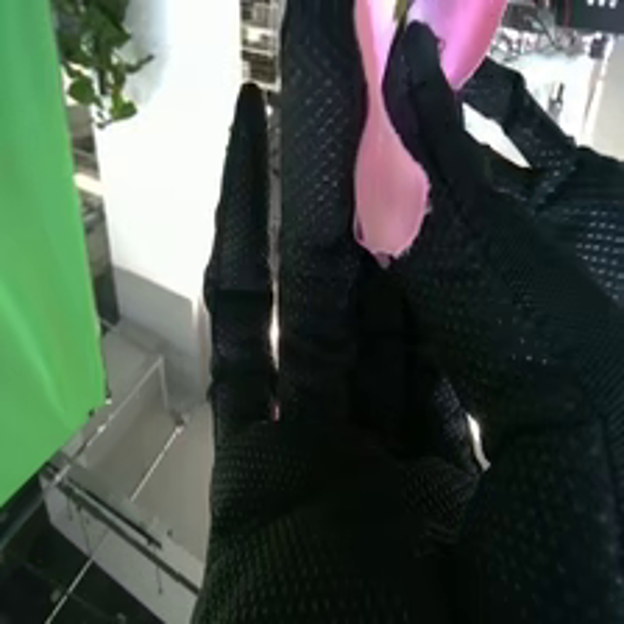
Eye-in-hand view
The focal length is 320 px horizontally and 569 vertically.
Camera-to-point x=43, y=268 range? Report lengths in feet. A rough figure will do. 4
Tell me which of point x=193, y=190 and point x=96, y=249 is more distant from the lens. point x=96, y=249
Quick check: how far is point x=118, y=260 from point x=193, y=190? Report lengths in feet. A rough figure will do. 4
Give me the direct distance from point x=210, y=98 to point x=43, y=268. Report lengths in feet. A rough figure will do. 6
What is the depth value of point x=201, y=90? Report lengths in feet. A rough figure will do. 8
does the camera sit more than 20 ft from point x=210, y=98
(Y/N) N
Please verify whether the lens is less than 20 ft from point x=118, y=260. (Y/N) Y
